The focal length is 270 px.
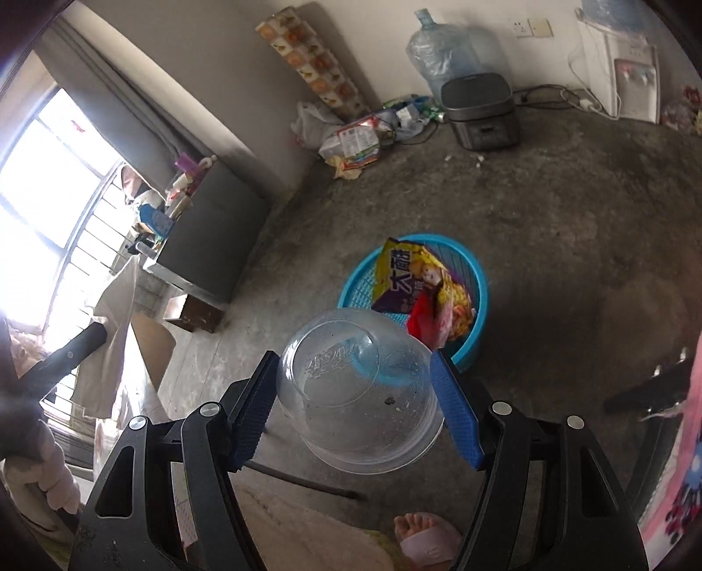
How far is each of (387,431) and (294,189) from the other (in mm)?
1334

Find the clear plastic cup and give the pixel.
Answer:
[360, 391]

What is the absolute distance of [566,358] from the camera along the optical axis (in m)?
0.401

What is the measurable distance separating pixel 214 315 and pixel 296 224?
559 millimetres

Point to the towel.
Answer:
[110, 334]

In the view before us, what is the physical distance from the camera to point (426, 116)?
922 mm

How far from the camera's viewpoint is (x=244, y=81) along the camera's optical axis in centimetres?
89.7

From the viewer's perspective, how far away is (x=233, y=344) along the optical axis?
0.976 meters

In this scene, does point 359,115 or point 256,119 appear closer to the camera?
point 256,119

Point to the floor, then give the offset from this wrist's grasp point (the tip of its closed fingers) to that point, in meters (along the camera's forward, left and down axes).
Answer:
[571, 220], offset (0.367, -0.518, -0.207)

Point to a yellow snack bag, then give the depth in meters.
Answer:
[421, 281], 0.439 meters

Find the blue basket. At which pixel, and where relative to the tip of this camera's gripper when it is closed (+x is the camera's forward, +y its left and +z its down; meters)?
(478,281), offset (0.233, -0.171, -0.048)

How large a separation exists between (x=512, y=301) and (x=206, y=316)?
3.808 feet

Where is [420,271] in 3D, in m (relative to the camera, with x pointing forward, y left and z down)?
(0.433, -0.099, -0.029)

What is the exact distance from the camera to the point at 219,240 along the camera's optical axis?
1068 millimetres

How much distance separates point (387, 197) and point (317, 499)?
930mm

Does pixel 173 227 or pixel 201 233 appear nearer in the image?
pixel 173 227

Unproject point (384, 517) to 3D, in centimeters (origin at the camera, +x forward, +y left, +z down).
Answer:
(43.9, -5.4, 50.7)

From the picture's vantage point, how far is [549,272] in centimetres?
48.8

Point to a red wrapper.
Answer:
[424,321]

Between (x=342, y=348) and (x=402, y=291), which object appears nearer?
(x=342, y=348)

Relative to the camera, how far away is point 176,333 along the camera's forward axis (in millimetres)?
1367

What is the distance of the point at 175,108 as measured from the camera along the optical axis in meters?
0.835
